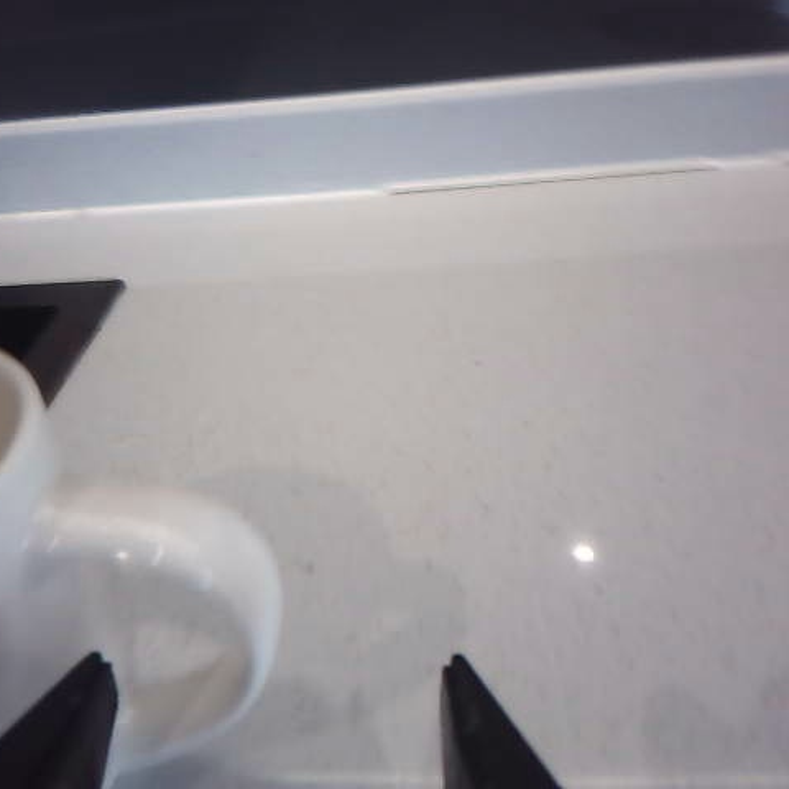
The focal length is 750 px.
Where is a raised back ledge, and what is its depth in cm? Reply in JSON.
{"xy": [475, 124], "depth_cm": 43.9}
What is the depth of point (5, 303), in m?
0.37
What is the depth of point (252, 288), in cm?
37.3
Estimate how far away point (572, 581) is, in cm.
20.8
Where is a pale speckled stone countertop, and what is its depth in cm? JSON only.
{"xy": [556, 428], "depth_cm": 26.3}
